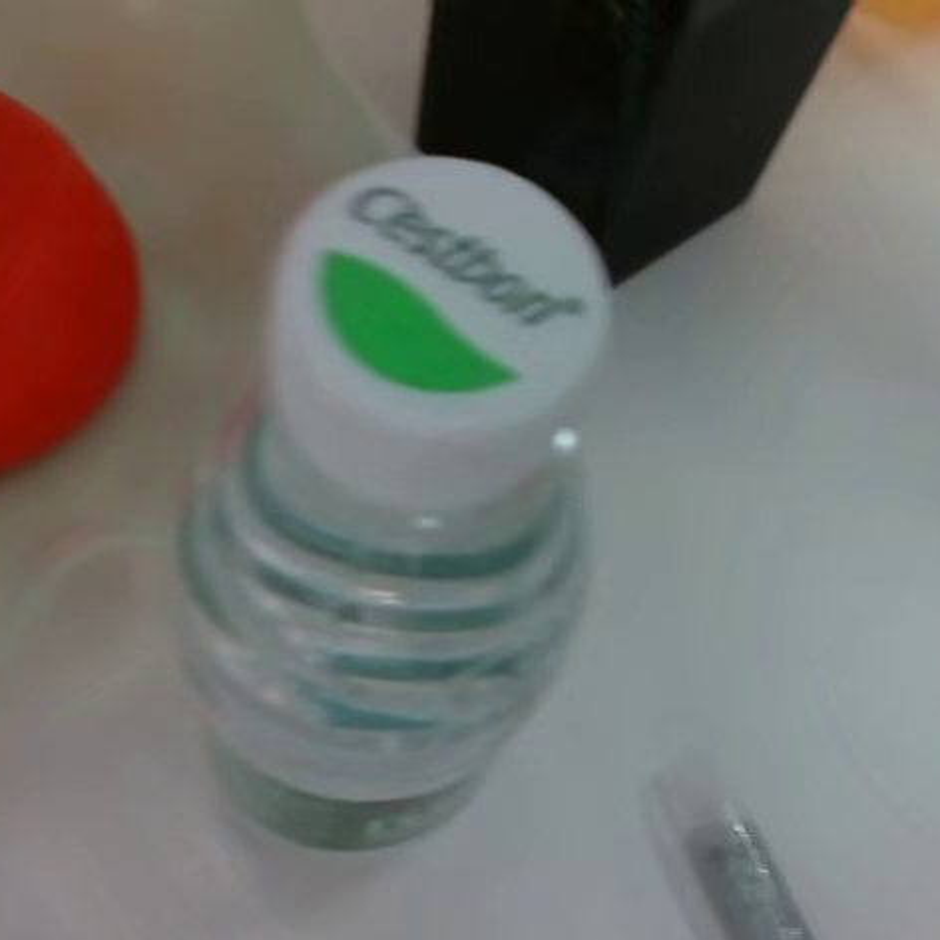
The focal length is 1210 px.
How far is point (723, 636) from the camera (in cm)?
29.5
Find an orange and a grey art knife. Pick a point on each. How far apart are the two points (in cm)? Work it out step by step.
Orange: pixel (2, 299), depth: about 25.0 cm
Grey art knife: pixel (741, 877), depth: about 27.1 cm
Gap in the image plane: about 19.9 cm
Depth gap = 27.1 - 25.0 = 2.1 cm
Total distance = sqrt(gap in the image plane^2 + depth gap^2) = sqrt(19.9^2 + 2.1^2) = 20.0 cm
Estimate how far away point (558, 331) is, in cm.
11.6
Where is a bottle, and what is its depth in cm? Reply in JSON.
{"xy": [403, 500], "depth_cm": 12.1}
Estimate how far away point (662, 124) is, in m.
0.27
